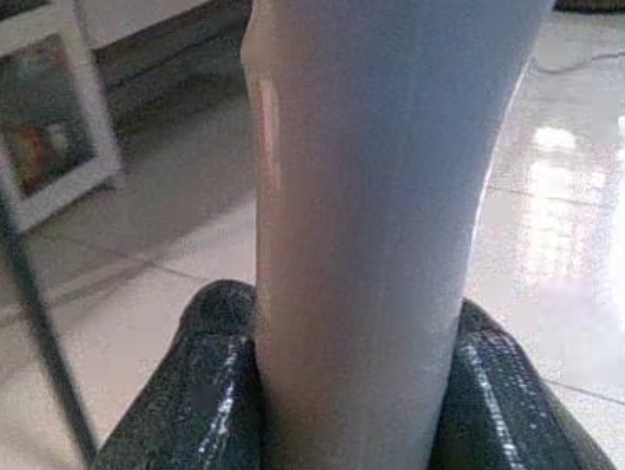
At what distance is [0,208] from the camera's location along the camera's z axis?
0.658m

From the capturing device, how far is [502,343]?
0.239 feet

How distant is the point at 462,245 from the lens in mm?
62

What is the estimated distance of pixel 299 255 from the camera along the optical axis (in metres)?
0.061

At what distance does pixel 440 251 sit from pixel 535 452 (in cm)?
2.0

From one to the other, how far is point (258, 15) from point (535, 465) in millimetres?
46

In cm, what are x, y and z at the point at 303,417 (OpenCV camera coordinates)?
(-0.1, 1.8, 6.7)

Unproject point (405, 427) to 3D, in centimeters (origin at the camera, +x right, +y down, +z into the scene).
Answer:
(0.9, 1.9, 6.8)

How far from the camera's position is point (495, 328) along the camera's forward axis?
76 millimetres

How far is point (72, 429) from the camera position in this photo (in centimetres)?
78.4

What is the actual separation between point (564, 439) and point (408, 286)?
0.020m

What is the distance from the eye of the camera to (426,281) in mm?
61

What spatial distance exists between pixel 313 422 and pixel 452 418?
1.4 cm

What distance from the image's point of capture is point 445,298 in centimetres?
6.3

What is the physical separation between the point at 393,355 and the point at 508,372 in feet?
0.046

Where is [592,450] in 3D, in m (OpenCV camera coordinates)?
(0.026, 0.020, 0.064)

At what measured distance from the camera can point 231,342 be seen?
6.8 centimetres
